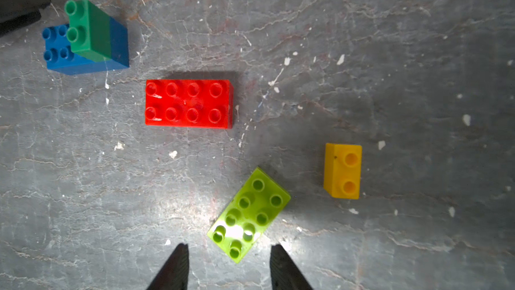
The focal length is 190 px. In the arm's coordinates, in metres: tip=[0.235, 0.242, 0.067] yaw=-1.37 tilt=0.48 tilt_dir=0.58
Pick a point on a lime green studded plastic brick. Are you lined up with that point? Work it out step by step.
Lime green studded plastic brick: pixel (262, 198)
Going straight down, the gripper lands at: (245, 218)
Gap right in the picture ≈ 0.012 m
Gap up in the picture ≈ 0.013 m
Picture right, in the arm's axes = (cos(yaw), sin(yaw)) = (cos(-1.37), sin(-1.37)) = (0.199, -0.980)
Picture up, in the arm's axes = (-sin(yaw), cos(yaw)) = (0.980, 0.199)
Move = gap right × picture right + gap up × picture up = 0.012 × (0.199, -0.980) + 0.013 × (0.980, 0.199) = (0.015, -0.009) m
Goal = tip + move = (0.235, 0.242) + (0.015, -0.009) = (0.250, 0.233) m
Length of the move = √(0.015² + (-0.009)²) = 0.017 m
Lined up (within 0.02 m)? 0.017 < 0.02, so yes
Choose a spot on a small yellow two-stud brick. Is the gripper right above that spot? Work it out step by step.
Small yellow two-stud brick: pixel (343, 155)
Going straight down, the gripper lands at: (245, 218)
Gap right in the picture ≈ 0.061 m
Gap up in the picture ≈ 0.044 m
Picture right, in the arm's axes = (cos(yaw), sin(yaw)) = (cos(-1.37), sin(-1.37)) = (0.199, -0.980)
Picture up, in the arm's axes = (-sin(yaw), cos(yaw)) = (0.980, 0.199)
Move = gap right × picture right + gap up × picture up = 0.061 × (0.199, -0.980) + 0.044 × (0.980, 0.199) = (0.055, -0.051) m
Goal = tip + move = (0.235, 0.242) + (0.055, -0.051) = (0.290, 0.191) m
Length of the move = √(0.055² + (-0.051)²) = 0.075 m
Lined up (within 0.02 m)? 0.075 ≥ 0.02, so no
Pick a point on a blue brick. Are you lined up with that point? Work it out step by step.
Blue brick: pixel (67, 62)
Going straight down, the gripper lands at: (245, 218)
Gap right in the picture ≈ -0.134 m
Gap up in the picture ≈ 0.106 m
Picture right, in the arm's axes = (cos(yaw), sin(yaw)) = (cos(-1.37), sin(-1.37)) = (0.199, -0.980)
Picture up, in the arm's axes = (-sin(yaw), cos(yaw)) = (0.980, 0.199)
Move = gap right × picture right + gap up × picture up = -0.134 × (0.199, -0.980) + 0.106 × (0.980, 0.199) = (0.077, 0.152) m
Goal = tip + move = (0.235, 0.242) + (0.077, 0.152) = (0.312, 0.394) m
Length of the move = √(0.077² + 0.152²) = 0.170 m
Lined up (within 0.02 m)? 0.170 ≥ 0.02, so no
